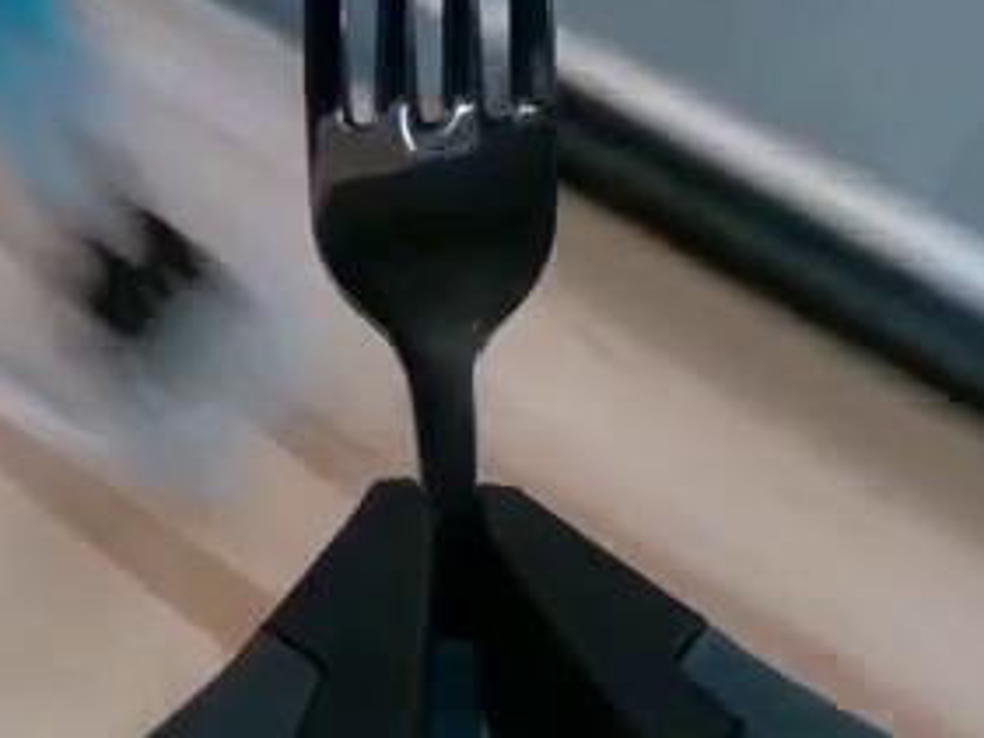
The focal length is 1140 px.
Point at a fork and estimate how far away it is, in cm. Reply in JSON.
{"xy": [428, 176], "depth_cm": 10.3}
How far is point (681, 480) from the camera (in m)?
0.258
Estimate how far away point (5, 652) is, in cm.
25.1
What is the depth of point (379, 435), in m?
0.267
